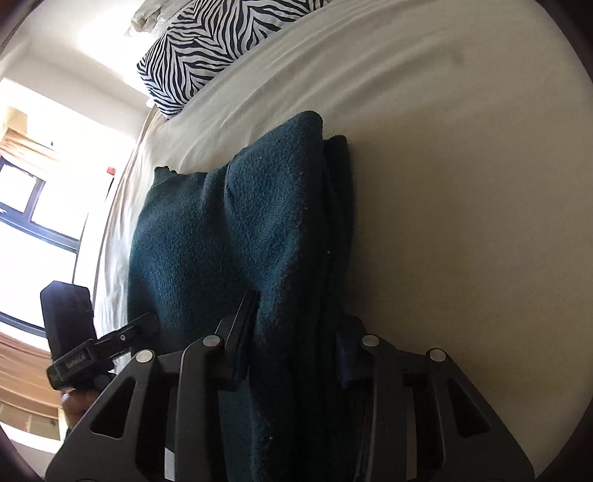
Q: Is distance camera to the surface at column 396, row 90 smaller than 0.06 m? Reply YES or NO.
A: NO
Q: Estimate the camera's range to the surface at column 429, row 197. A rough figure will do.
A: Roughly 0.12 m
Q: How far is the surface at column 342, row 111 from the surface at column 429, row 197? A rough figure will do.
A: Roughly 0.11 m
